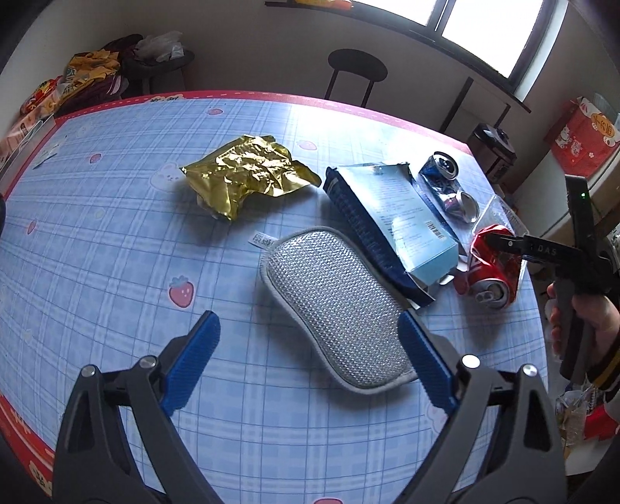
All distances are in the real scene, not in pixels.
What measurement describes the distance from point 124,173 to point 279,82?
1007mm

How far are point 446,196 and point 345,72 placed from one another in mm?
966

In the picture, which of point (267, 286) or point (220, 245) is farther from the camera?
point (220, 245)

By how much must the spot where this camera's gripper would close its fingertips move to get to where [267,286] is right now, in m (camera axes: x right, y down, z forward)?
(-0.033, -0.005, 0.054)

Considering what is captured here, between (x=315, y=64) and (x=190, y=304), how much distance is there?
1140 mm

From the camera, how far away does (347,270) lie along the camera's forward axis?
0.206 m

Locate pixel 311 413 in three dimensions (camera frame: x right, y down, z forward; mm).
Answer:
(1, 129, 154)

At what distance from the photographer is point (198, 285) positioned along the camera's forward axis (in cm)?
19.2

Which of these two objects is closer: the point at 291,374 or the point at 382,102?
the point at 291,374

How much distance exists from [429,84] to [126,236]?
1348 mm

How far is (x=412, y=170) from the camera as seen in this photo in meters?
0.336

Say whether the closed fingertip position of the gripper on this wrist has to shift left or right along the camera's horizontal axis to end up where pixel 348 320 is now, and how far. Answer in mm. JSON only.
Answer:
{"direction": "right", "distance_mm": 30}

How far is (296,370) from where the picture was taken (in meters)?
0.171

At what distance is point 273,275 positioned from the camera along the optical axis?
0.188m

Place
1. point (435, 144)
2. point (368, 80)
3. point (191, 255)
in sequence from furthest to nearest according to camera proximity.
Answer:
point (368, 80) > point (435, 144) > point (191, 255)

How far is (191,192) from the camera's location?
241mm

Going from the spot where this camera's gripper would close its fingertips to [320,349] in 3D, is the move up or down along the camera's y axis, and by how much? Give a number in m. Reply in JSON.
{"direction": "down", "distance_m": 0.041}

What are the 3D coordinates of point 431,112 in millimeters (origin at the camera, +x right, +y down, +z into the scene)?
(671, -755, 1041)

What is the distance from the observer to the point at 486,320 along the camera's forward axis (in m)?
0.222

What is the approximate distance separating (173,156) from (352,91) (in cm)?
106.3

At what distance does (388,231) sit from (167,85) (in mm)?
1242

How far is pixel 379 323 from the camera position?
0.184m

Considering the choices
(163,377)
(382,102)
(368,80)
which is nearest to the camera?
(163,377)

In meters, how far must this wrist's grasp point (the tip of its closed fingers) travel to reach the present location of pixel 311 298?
0.054

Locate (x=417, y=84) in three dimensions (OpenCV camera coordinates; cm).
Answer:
(54.6, -83.7, 90.8)

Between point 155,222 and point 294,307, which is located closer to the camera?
point 294,307

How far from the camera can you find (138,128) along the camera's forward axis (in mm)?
292
